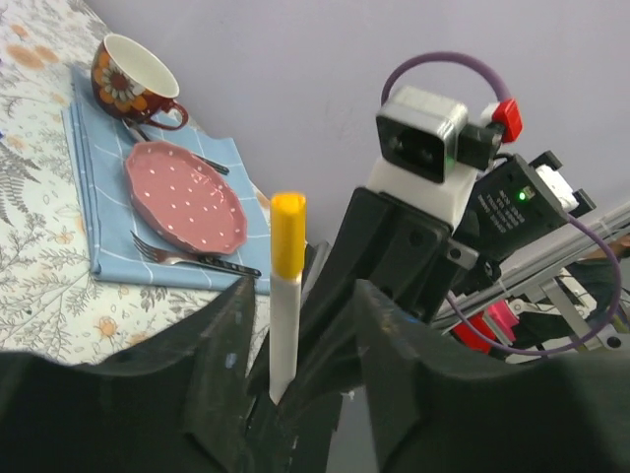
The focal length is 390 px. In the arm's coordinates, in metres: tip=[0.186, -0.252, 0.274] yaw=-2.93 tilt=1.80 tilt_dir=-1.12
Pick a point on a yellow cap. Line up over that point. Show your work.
Yellow cap: pixel (287, 207)
Where the gripper would land: (290, 296)
Gap right in the picture ~ -0.029 m
Gap up in the picture ~ -0.002 m
Picture right, in the arm's axes = (cos(yaw), sin(yaw)) = (cos(-2.93), sin(-2.93)) = (-0.978, -0.210)
Picture up, in the arm's axes = (-sin(yaw), cos(yaw)) = (0.210, -0.978)
Move = gap right * picture right + gap up * picture up = -0.029 * (-0.978, -0.210) + (-0.002) * (0.210, -0.978) = (0.028, 0.008) m
Target = tip + move = (0.186, -0.252) + (0.028, 0.008) = (0.214, -0.244) m
Distance to move = sqrt(0.028**2 + 0.008**2) = 0.029 m
Lined up to begin with (within 0.02 m)? 0.029 >= 0.02, so no
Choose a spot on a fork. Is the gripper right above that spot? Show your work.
Fork: pixel (162, 256)
Where the gripper would land: (290, 296)
Gap right in the picture ~ -0.005 m
Gap up in the picture ~ 0.259 m
Picture right, in the arm's axes = (cos(yaw), sin(yaw)) = (cos(-2.93), sin(-2.93)) = (-0.978, -0.210)
Picture up, in the arm's axes = (-sin(yaw), cos(yaw)) = (0.210, -0.978)
Move = gap right * picture right + gap up * picture up = -0.005 * (-0.978, -0.210) + 0.259 * (0.210, -0.978) = (0.059, -0.252) m
Target = tip + move = (0.186, -0.252) + (0.059, -0.252) = (0.245, -0.504) m
Distance to move = sqrt(0.059**2 + (-0.252)**2) = 0.259 m
Lined up (within 0.02 m)? 0.259 >= 0.02, so no
